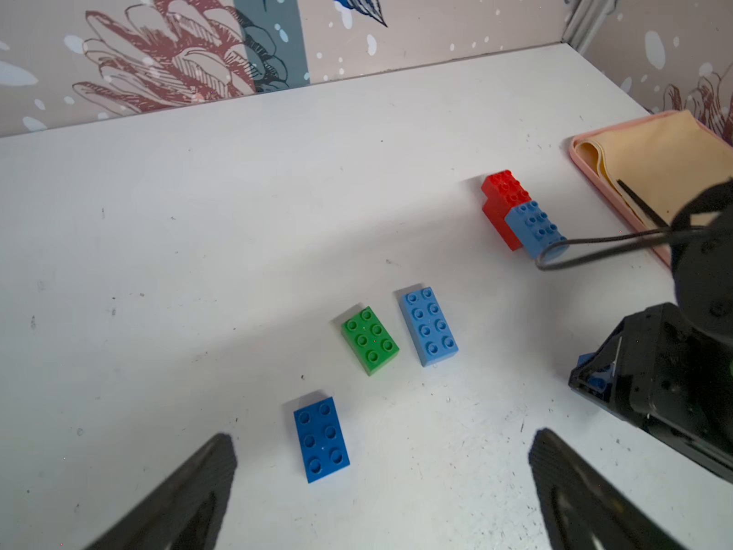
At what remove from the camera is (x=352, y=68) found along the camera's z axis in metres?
0.522

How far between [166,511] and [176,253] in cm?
30.4

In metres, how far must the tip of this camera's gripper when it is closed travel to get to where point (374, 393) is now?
0.185

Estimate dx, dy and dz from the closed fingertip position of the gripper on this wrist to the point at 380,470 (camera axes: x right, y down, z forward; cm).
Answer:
(0.8, 9.6, 15.1)

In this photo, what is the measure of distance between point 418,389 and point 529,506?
116 millimetres

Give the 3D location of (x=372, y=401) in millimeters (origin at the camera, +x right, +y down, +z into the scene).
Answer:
(6, 103, 271)

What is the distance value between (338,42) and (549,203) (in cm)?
39.6

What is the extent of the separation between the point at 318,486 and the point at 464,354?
0.533 feet

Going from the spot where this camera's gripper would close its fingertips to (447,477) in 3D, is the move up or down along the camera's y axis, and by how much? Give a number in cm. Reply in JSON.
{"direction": "down", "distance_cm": 10.3}

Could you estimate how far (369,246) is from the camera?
0.344m

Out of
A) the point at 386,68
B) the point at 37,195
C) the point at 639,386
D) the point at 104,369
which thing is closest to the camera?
the point at 639,386

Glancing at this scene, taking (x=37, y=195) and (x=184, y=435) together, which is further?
(x=37, y=195)

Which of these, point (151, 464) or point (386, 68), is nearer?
point (151, 464)

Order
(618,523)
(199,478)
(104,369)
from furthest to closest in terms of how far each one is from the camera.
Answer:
(104,369)
(199,478)
(618,523)

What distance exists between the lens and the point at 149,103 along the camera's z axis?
0.447 m

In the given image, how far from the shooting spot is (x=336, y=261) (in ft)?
1.091

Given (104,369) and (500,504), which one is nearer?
(500,504)

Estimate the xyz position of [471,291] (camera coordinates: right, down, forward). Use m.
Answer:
(0.112, 0.017, 0.326)

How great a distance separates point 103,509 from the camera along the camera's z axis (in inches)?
8.93

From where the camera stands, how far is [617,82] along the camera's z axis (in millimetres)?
599

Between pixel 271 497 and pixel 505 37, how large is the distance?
776 millimetres

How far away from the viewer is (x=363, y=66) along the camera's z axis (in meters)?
0.527

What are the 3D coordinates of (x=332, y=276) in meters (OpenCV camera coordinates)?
(-0.035, 0.001, 0.324)

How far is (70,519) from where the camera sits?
224 mm

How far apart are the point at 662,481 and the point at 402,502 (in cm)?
22.2

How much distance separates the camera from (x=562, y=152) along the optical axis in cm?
44.2

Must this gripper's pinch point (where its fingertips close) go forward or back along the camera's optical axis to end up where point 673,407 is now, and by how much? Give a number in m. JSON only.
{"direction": "forward", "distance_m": 0.061}
